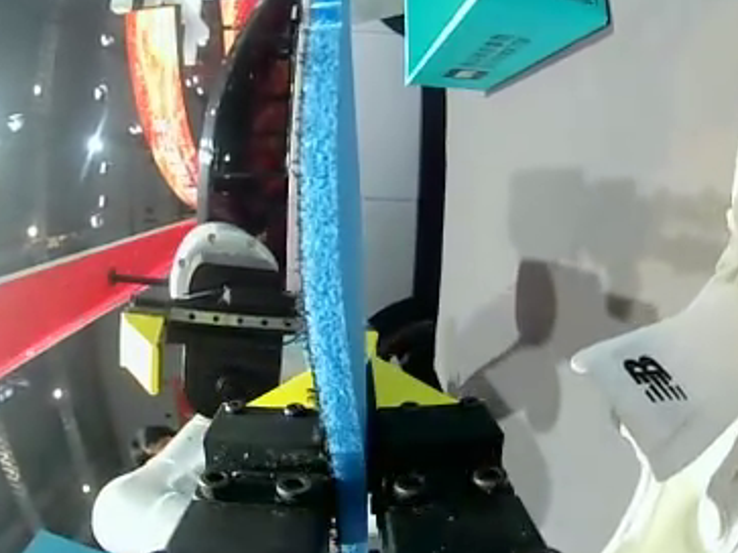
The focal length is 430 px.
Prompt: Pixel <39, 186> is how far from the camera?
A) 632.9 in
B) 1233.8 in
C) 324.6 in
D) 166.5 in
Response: D

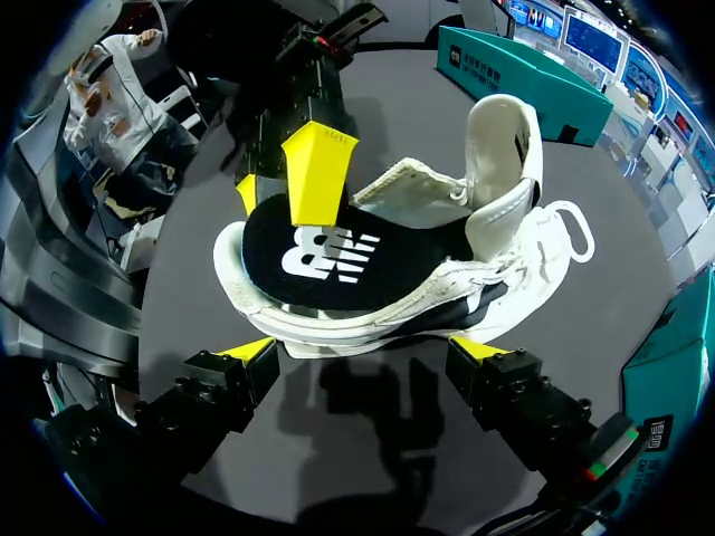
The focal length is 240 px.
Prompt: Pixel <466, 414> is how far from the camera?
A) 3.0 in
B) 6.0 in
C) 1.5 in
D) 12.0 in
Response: B

